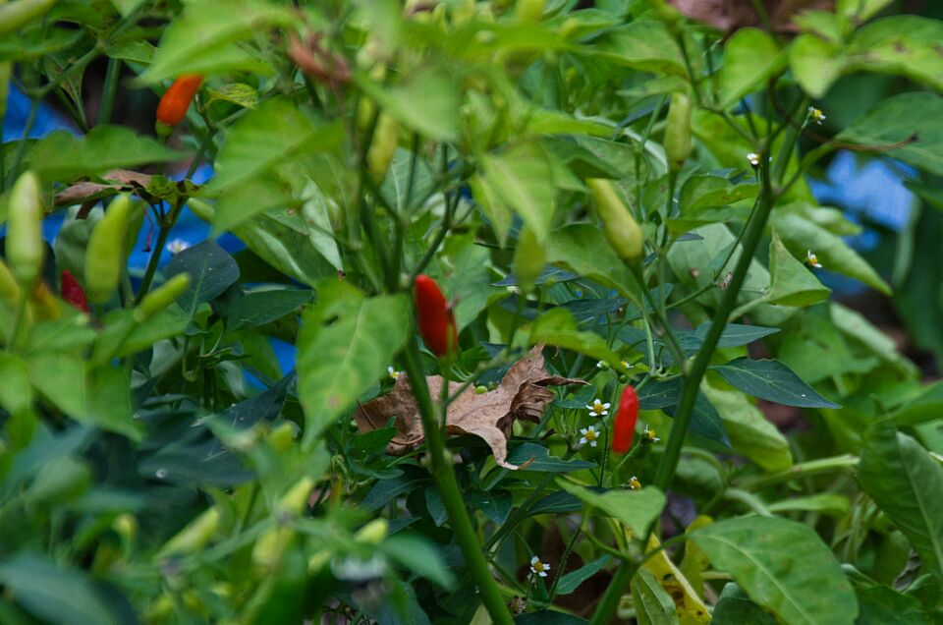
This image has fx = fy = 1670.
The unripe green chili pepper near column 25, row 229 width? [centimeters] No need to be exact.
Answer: 1 cm
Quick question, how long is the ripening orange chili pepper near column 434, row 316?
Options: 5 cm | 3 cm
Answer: 3 cm
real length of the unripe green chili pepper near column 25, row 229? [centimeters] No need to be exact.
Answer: 4 cm
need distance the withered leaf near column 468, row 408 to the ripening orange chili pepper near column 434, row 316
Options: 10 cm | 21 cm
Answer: 10 cm
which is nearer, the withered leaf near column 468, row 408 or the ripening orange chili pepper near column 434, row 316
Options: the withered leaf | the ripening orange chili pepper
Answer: the ripening orange chili pepper
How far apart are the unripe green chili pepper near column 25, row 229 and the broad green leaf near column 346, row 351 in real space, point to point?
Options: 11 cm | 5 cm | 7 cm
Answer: 11 cm
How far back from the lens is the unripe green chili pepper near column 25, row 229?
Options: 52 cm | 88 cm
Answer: 52 cm
